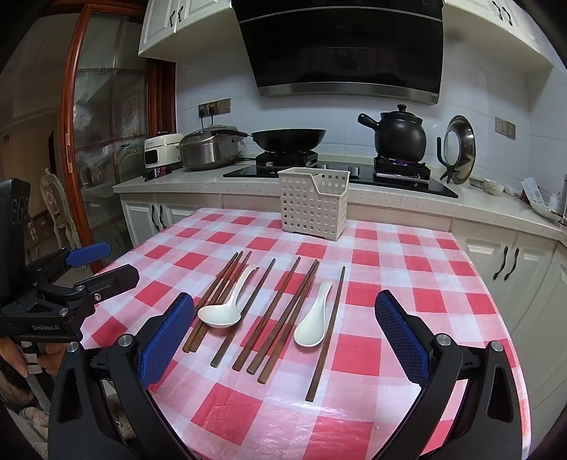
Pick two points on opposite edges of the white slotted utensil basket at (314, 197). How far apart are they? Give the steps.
Physical size ≈ 16.4 cm
Opposite edges: (308, 234), (314, 168)
Size in the image = √((314 − 308)² + (234 − 168)²) = 66 px
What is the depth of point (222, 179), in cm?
70.6
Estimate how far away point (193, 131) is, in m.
1.289
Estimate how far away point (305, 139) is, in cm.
75.2
